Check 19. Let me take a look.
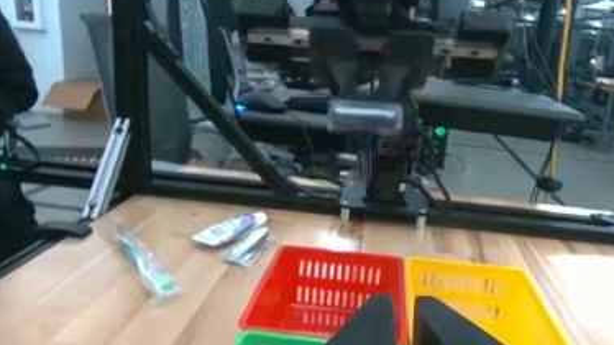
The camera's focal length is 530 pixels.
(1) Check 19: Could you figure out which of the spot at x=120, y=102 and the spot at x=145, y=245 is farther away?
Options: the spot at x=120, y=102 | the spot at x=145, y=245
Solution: the spot at x=120, y=102
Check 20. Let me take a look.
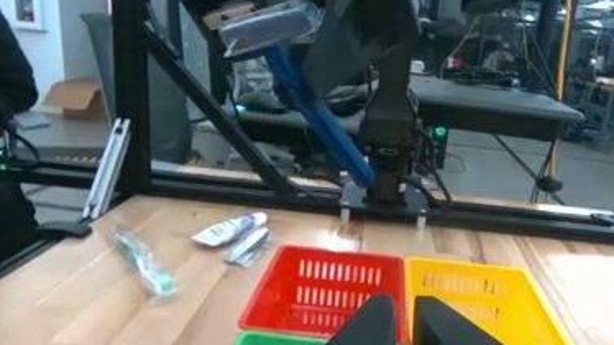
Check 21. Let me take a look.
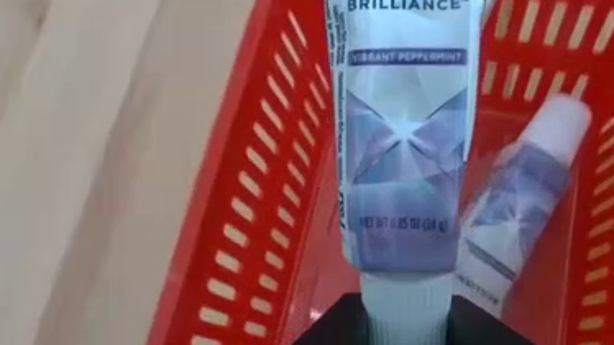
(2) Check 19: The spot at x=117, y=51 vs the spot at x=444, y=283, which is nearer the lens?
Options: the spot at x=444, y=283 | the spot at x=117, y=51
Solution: the spot at x=444, y=283
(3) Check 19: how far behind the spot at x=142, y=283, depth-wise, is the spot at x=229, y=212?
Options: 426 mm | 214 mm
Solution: 214 mm
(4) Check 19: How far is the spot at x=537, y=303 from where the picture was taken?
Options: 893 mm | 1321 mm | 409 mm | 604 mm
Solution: 409 mm
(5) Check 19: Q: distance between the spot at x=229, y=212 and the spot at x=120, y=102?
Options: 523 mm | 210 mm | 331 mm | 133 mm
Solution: 210 mm
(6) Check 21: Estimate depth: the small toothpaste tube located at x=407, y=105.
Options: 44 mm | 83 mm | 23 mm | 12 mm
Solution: 83 mm
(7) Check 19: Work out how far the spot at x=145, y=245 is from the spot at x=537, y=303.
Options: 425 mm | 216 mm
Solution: 425 mm
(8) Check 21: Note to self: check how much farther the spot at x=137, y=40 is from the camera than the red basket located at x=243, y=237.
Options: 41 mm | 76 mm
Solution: 76 mm
